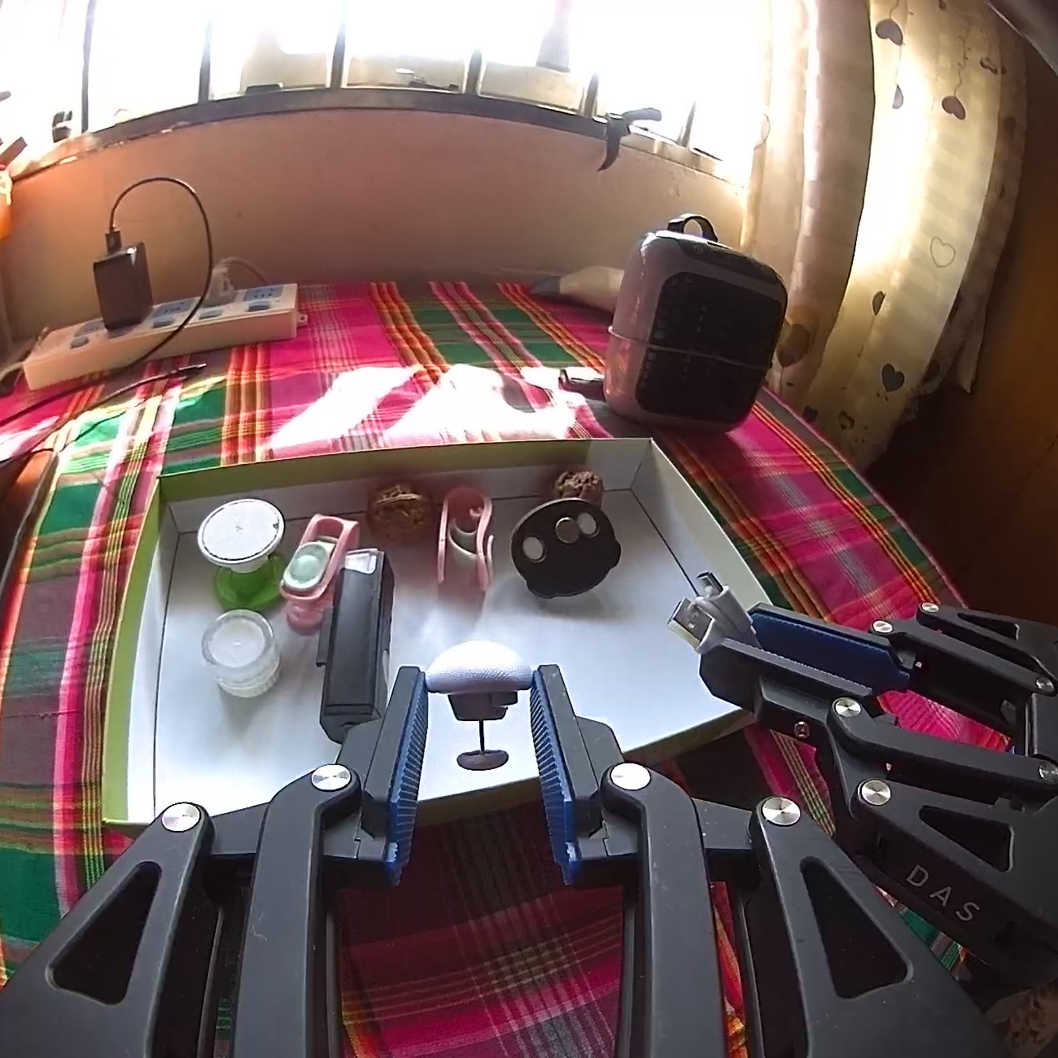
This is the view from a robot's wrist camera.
Q1. Going by the image alone, is the shallow white box seen at (142, 587) on the right or the left of the black disc?
A1. left

Q2. Compared with the shallow white box seen at (142, 587), is the white power strip closer to the camera or farther from it?
A2. farther

Q3. If the black disc were picked up and set down at the white power strip, which way would it have moved across the image: left or right?
A3. left

Q4. Judging by depth from the camera, is the black disc farther or closer than the white power strip?
A4. closer

